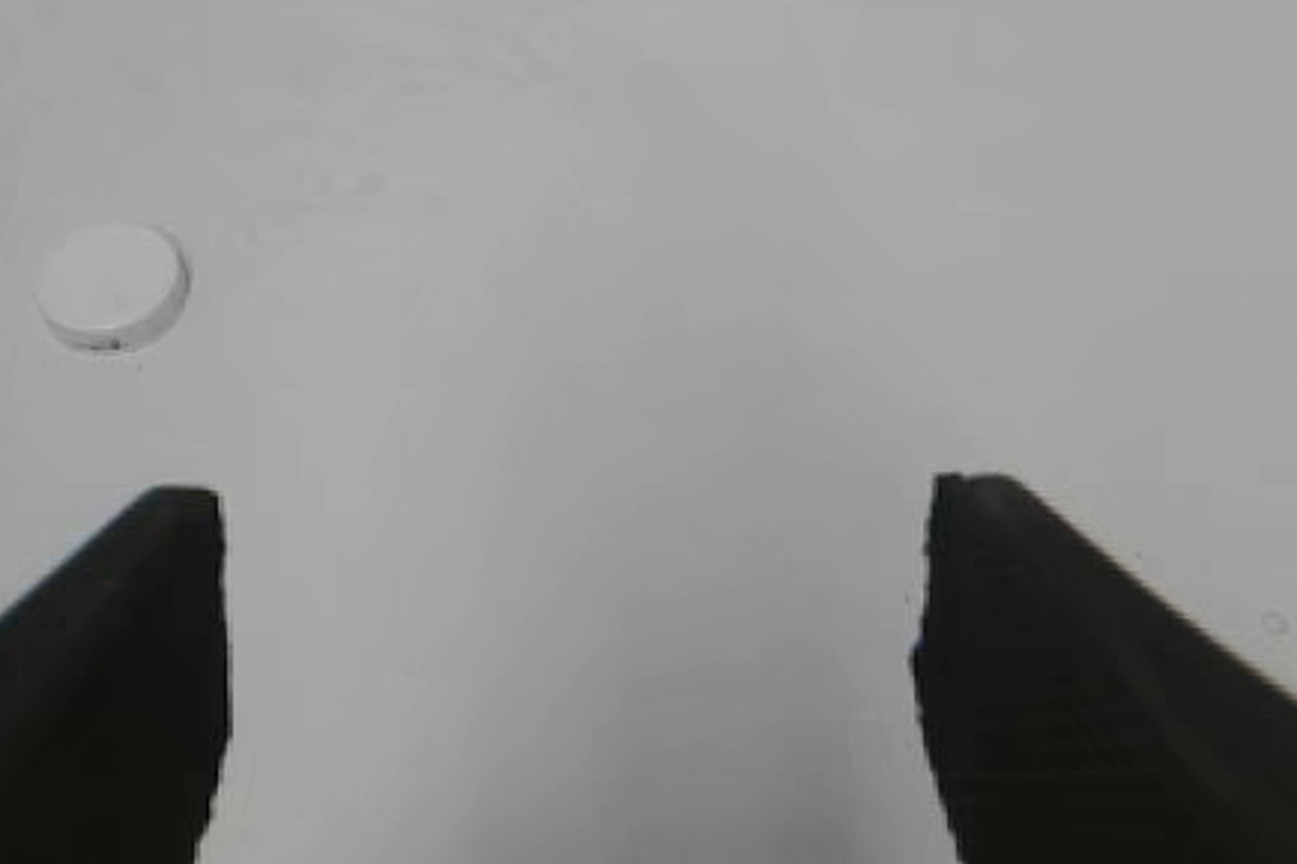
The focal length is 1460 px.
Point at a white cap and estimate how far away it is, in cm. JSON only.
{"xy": [118, 279], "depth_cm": 40.8}
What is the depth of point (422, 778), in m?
0.335
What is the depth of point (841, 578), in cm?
36.7
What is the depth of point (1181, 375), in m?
0.406
